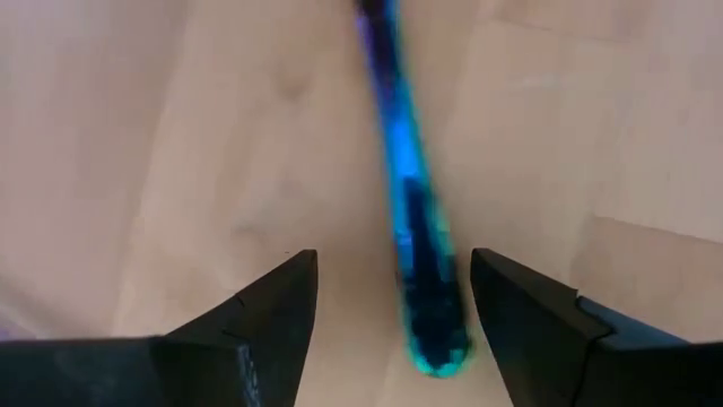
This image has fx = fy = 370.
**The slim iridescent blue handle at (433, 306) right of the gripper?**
yes

